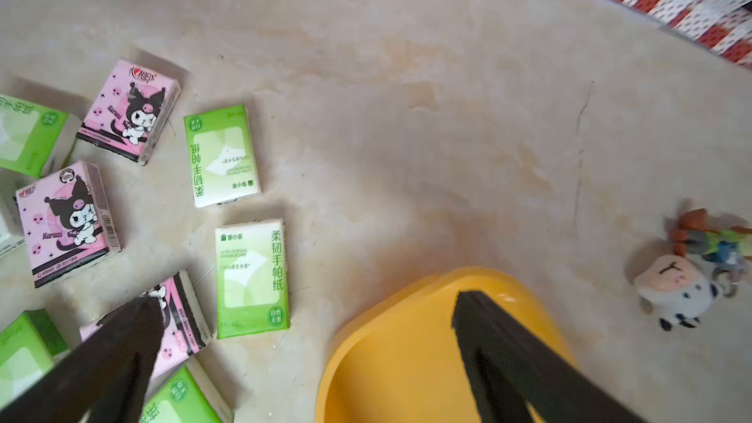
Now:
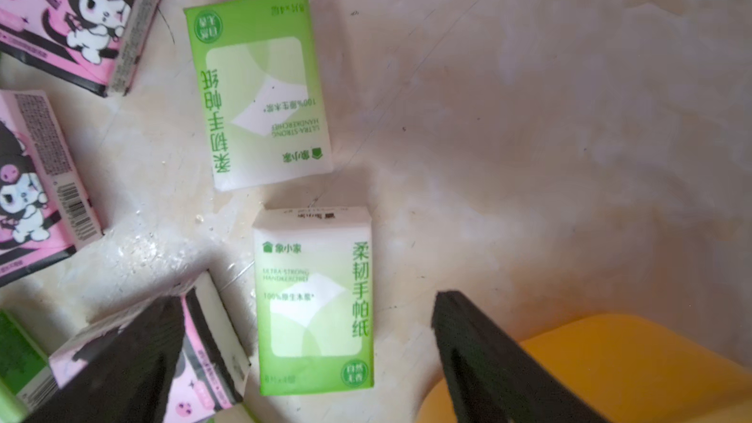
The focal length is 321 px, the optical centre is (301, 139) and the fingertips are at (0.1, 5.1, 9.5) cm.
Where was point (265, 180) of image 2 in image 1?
[223, 199]
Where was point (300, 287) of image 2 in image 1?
[241, 260]
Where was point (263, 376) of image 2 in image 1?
[219, 323]
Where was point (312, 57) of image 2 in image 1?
[248, 136]
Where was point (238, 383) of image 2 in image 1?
[203, 338]
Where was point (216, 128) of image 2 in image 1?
[197, 173]
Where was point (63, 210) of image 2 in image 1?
[104, 227]
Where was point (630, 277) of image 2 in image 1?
[445, 255]
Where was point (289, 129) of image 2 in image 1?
[236, 171]
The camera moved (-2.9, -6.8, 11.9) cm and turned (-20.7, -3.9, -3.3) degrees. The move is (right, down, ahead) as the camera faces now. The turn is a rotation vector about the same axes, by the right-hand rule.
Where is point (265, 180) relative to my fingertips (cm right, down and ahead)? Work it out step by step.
Same point in image 1: (223, 199)
Lens distortion: small
With the camera's turn undone = (223, 199) rotated by (20.7, 3.9, 3.3) degrees = (246, 78)
Disparity in y = 78 − 180 = -102 px
Pixels from centre = 78 − 139 = -61 px
Depth = (focal length × move down − pixels from centre × move ahead) ÷ disparity = (321 × (-6.8) − (-61) × 11.9) ÷ (-102) = (-2182.8 − (-725.9)) ÷ (-102) = -1456.9 ÷ (-102) = 14.3 cm
Right of the camera = (x − centre x) × depth ÷ focal length = (265 − 301) × 14.3 ÷ 321 = -1.6 cm
Down from the camera = (y − centre y) × depth ÷ focal length = (180 − 139) × 14.3 ÷ 321 = 1.8 cm
Offset = (right, down, depth) − fingertips = (-1.6, 1.8, 14.3) − (0.1, 5.1, 9.5) = (-1.7, -3.3, 4.8) cm
Would the fingertips close on that exact spot? no
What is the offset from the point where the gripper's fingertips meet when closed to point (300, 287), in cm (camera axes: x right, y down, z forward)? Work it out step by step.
Same point in image 1: (241, 260)
Lens distortion: small
With the camera's turn undone = (241, 260) rotated by (20.7, 3.9, 3.3) degrees = (263, 135)
Disparity in y = 135 − 287 = -152 px
Pixels from centre = 135 − 139 = -4 px
Depth = (focal length × move down − pixels from centre × move ahead) ÷ disparity = (321 × (-6.8) − (-4) × 11.9) ÷ (-152) = (-2182.8 − (-47.6)) ÷ (-152) = -2135.2 ÷ (-152) = 14.0 cm
Right of the camera ≈ -0.1 cm
Down from the camera ≈ 6.0 cm
Offset = (right, down, depth) − fingertips = (-0.1, 6.0, 14.0) − (0.1, 5.1, 9.5) = (-0.2, 0.9, 4.5) cm
Would the fingertips close on that exact spot? no
